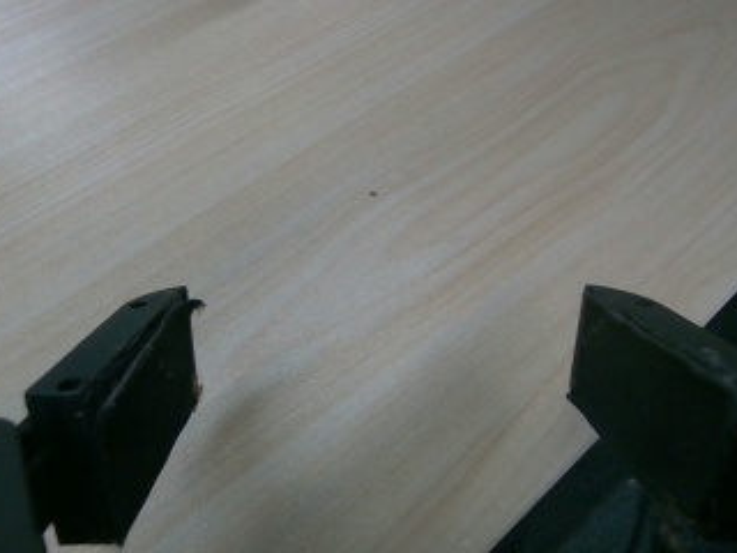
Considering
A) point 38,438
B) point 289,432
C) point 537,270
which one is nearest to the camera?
point 38,438

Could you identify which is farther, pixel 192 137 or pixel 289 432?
pixel 192 137

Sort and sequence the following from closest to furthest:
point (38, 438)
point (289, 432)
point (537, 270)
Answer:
point (38, 438) < point (289, 432) < point (537, 270)

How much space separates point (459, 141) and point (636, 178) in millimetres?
55

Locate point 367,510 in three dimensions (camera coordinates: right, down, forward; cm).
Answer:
(0.0, 5.2, 11.1)

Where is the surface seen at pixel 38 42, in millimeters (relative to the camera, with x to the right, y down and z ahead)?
(-116, -82, 169)

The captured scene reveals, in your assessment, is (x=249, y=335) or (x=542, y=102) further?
(x=542, y=102)

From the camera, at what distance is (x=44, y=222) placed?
13.8 cm

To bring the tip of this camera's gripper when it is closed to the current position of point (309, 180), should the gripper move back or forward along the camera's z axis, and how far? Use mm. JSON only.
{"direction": "forward", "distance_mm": 36}

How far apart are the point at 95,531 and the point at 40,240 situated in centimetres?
10.0

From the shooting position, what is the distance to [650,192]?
0.15m

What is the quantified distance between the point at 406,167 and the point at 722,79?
12.0cm

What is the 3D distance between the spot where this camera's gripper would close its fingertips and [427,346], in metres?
0.02

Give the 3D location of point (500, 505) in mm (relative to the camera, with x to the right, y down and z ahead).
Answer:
(30, 52, 113)

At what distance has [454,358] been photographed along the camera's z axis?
0.13 meters

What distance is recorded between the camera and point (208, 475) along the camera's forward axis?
0.366ft

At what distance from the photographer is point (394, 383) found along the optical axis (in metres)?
0.12

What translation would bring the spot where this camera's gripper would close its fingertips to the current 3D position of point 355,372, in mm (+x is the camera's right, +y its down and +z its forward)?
(-8, 16, 11)

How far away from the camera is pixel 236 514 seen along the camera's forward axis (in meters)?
0.11

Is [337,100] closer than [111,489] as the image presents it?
No

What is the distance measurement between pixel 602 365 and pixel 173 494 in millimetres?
93

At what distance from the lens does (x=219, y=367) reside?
0.403 feet

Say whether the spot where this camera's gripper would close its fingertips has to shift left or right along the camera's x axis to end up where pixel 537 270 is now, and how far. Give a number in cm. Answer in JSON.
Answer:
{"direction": "right", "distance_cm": 4.2}

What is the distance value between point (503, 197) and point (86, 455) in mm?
126

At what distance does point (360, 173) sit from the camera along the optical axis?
0.15 m

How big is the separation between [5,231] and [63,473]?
0.342ft

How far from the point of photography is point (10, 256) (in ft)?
0.43
